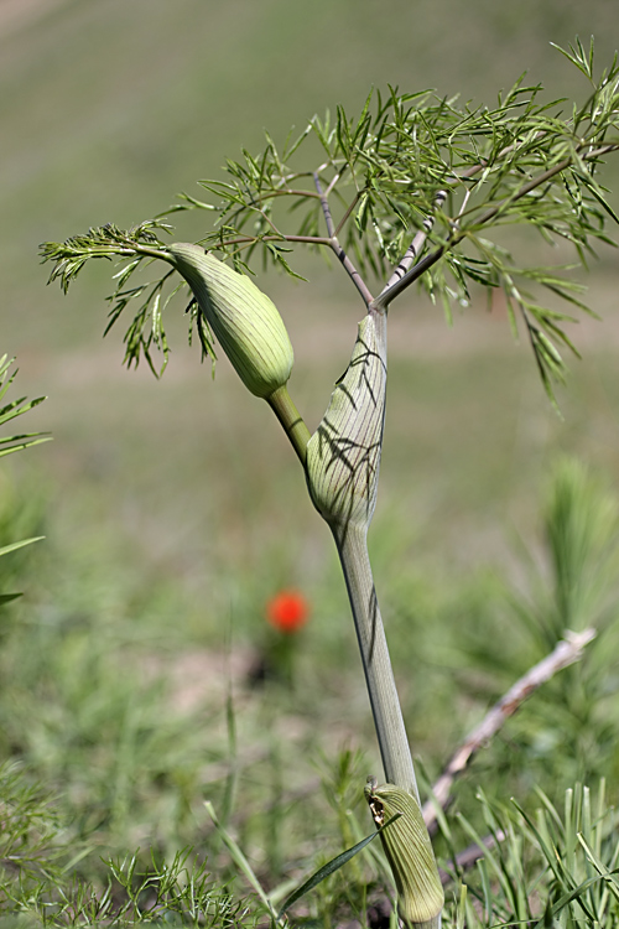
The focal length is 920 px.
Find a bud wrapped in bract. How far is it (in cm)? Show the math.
Location: (350, 434)
Opposite edges: (333, 525), (373, 312)
Size in the image = sqrt((373 - 333)**2 + (525 - 312)**2) = 217 px
Actual size ~ 7.2 cm
Depth = focal length * actual size / size in the image = 920 * 7.2 / 217 = 30.5 cm
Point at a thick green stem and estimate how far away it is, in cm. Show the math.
Location: (375, 658)
Opposite edges: (348, 527), (417, 802)
Size in the image = sqrt((417 - 348)**2 + (802 - 527)**2) = 284 px
Actual size ~ 9.8 cm
Depth = focal length * actual size / size in the image = 920 * 9.8 / 284 = 31.7 cm
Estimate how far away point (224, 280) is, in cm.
30.4
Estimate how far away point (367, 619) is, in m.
0.314
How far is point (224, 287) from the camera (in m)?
0.303
